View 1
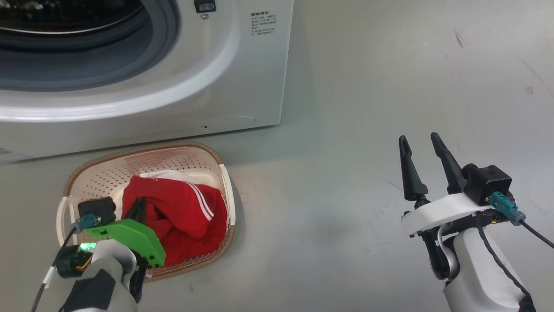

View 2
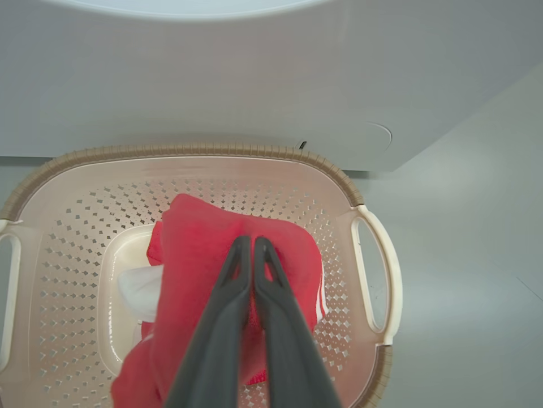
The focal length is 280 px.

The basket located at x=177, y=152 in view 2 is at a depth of 21.9 centimetres.
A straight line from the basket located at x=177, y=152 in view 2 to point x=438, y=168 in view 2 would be 40.3 centimetres long.
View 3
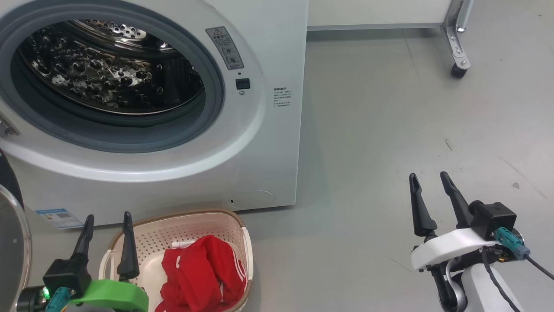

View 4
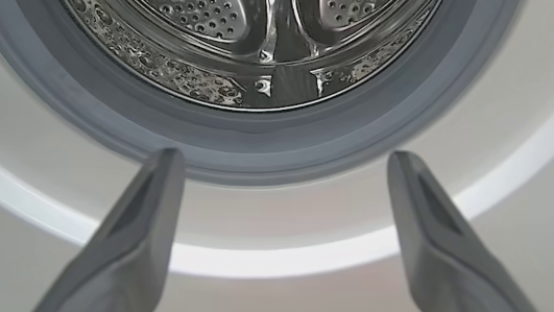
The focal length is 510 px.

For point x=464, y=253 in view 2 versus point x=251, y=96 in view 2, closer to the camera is point x=251, y=96 in view 2.
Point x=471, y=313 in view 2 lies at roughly 37.5 centimetres from the camera.
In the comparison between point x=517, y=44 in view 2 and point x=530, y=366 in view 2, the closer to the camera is point x=517, y=44 in view 2.
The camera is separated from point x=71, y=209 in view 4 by 37.0 centimetres.
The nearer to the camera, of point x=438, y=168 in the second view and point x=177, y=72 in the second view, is point x=177, y=72 in the second view.
